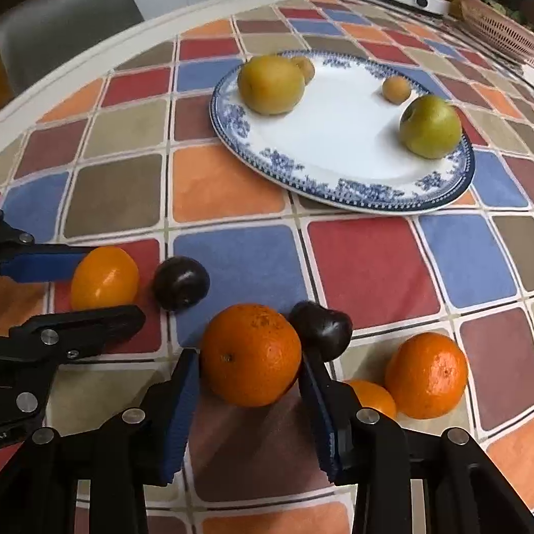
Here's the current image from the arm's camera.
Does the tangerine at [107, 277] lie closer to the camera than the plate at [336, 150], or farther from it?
Closer

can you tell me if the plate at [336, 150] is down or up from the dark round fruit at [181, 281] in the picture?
Up

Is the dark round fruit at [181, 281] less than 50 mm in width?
Yes

